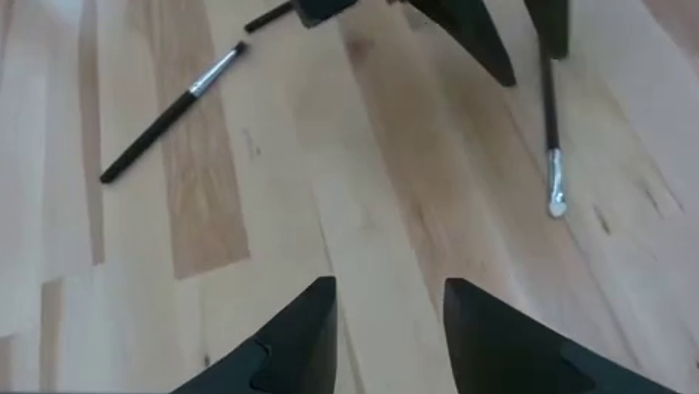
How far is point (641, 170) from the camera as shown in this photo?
243 mm

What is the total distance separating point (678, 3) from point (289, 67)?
0.761 feet

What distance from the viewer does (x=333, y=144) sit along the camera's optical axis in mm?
284

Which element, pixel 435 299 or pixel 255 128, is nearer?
pixel 435 299

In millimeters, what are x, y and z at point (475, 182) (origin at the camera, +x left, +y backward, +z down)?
(-67, -257, -8)

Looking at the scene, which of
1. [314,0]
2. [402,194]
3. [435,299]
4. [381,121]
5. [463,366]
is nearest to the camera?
[463,366]

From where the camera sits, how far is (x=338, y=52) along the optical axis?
312mm

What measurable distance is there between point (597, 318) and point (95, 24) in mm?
392

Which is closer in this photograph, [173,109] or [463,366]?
[463,366]

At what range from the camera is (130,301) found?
0.878 feet

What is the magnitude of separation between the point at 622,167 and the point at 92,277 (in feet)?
0.976

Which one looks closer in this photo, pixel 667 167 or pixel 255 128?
pixel 667 167

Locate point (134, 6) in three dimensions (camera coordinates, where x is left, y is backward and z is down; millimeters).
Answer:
(165, -370, -146)

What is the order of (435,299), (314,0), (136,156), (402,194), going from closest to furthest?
(314,0)
(435,299)
(402,194)
(136,156)

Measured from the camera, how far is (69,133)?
32.9 cm

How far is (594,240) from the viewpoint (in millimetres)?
233

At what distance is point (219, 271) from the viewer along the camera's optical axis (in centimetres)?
26.5

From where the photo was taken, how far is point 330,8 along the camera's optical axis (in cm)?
20.8

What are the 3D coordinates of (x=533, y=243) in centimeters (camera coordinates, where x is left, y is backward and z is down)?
(-9.1, -23.8, 2.3)

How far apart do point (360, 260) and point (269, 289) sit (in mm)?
51

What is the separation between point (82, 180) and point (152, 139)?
5.3cm

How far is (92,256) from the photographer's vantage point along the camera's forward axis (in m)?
0.285

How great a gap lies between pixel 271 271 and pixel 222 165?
7.7cm
